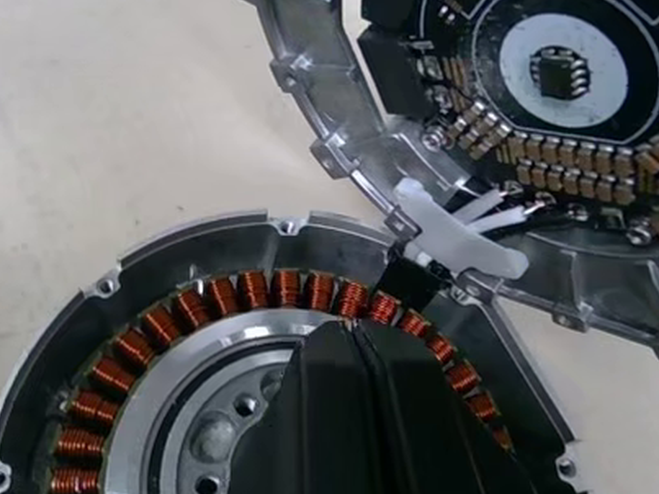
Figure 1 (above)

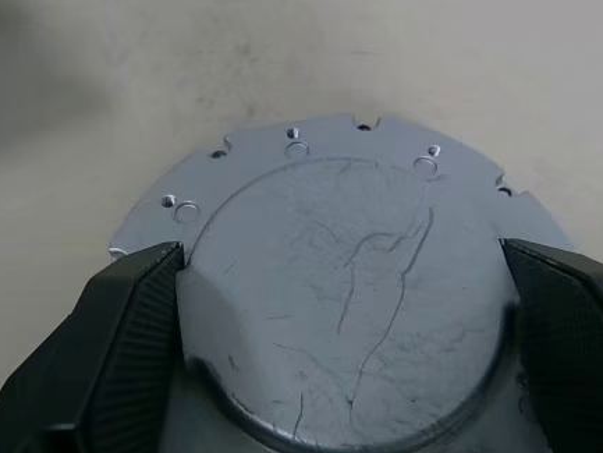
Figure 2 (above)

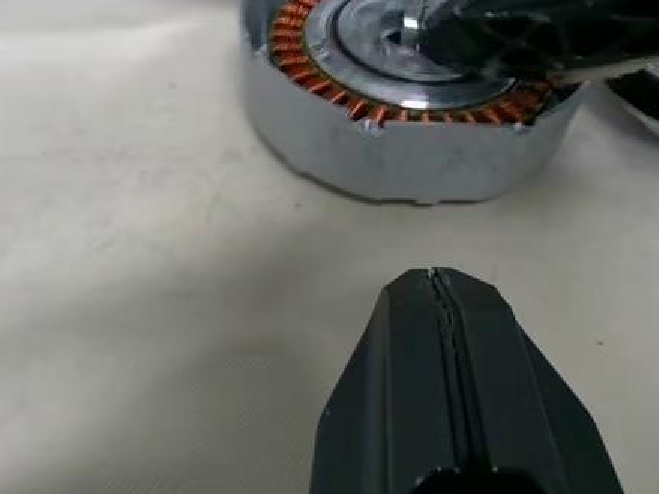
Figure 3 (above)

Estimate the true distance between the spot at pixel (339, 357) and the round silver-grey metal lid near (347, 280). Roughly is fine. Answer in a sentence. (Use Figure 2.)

The 3D distance between the spot at pixel (339, 357) and the round silver-grey metal lid near (347, 280) comes to 13mm.

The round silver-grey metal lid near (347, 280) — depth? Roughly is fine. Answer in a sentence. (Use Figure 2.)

The photo places the round silver-grey metal lid near (347, 280) at a depth of 93mm.

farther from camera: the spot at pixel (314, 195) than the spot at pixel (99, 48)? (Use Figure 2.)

No

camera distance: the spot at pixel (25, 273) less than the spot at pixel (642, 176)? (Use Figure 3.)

Yes

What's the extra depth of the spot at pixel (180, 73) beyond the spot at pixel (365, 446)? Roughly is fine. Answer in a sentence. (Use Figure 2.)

The camera's distance to the spot at pixel (180, 73) is greater than its distance to the spot at pixel (365, 446) by 87mm.

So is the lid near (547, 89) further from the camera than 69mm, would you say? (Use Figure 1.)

Yes

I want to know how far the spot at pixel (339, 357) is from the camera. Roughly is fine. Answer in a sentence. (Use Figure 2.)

In camera coordinates, the spot at pixel (339, 357) has a depth of 86mm.

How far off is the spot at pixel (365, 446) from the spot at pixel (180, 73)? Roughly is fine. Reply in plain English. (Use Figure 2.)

Straight-line distance, the spot at pixel (180, 73) to the spot at pixel (365, 446): 126mm.

